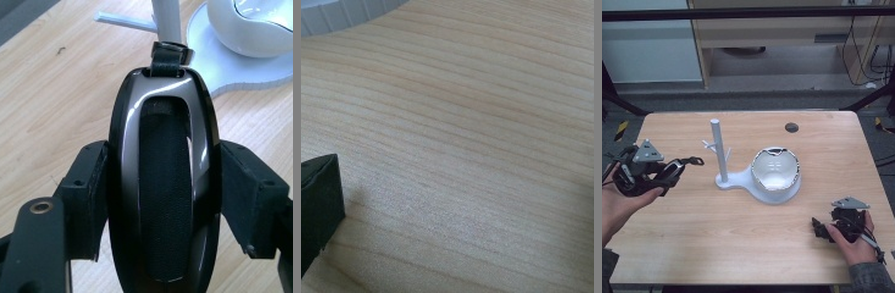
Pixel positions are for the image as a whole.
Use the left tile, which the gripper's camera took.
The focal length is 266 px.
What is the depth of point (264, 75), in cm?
32.1
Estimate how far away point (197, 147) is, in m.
0.094
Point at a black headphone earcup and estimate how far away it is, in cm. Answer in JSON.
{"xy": [164, 183], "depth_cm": 9.4}
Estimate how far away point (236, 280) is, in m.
0.255
